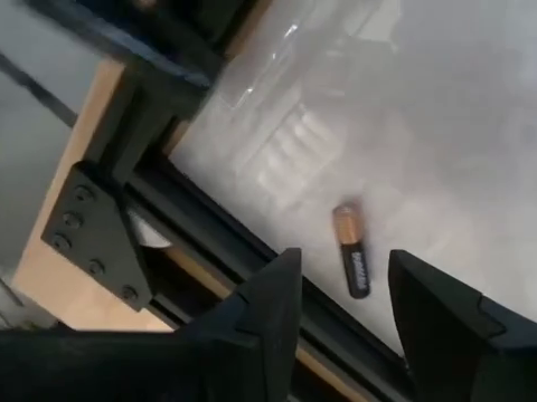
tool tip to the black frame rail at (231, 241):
6.3 centimetres.
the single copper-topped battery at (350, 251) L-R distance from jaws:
Right: 0.5 centimetres.
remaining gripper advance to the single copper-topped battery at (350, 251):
3.6 centimetres.
